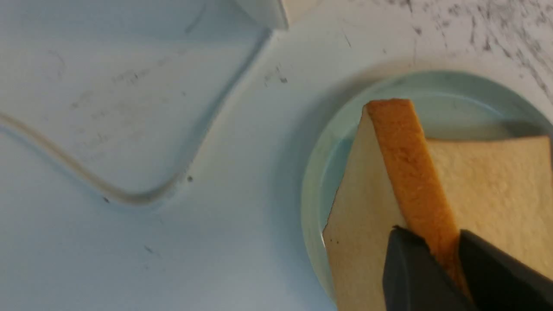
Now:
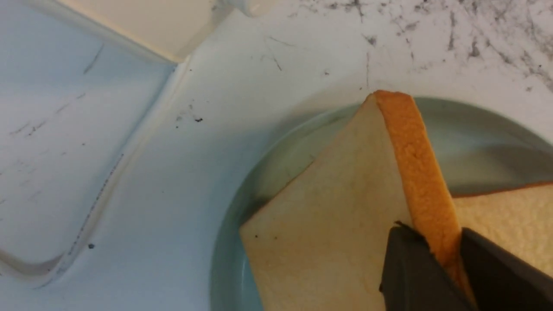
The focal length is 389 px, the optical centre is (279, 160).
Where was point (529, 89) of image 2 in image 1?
[521, 76]
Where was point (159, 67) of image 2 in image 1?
[253, 35]
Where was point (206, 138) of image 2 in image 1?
[290, 93]
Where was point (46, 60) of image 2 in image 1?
[151, 20]
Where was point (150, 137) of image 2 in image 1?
[242, 89]
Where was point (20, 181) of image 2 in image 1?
[121, 119]
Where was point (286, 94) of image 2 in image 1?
[353, 65]
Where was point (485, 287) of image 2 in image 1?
on the gripper
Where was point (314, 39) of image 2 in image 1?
[376, 26]
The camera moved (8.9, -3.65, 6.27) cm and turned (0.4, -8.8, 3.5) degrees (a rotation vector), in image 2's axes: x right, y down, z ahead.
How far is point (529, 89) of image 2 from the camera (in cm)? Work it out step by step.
In image 1: (521, 76)
Lens distortion: small
With the camera's turn undone = (521, 76) rotated by (-0.4, 8.8, -3.5) degrees = (606, 51)
Shift in x = 606 - 529 = 77 px
Pixels from centre = 606 - 279 = 327 px
Depth = (focal length * move right - pixels from centre * move ahead) / shift = (389 * 8.9 - 327 * 6.27) / 77 = (3462.1 - 2050.29) / 77 = 1411.81 / 77 = 18.3 cm
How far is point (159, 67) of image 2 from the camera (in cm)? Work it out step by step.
In image 1: (253, 35)
Lens distortion: small
With the camera's turn undone = (253, 35) rotated by (-0.4, 8.8, -3.5) degrees = (305, 38)
Shift in x = 305 - 159 = 146 px
Pixels from centre = 305 - 279 = 26 px
Depth = (focal length * move right - pixels from centre * move ahead) / shift = (389 * 8.9 - 26 * 6.27) / 146 = (3462.1 - 163.02) / 146 = 3299.08 / 146 = 22.6 cm
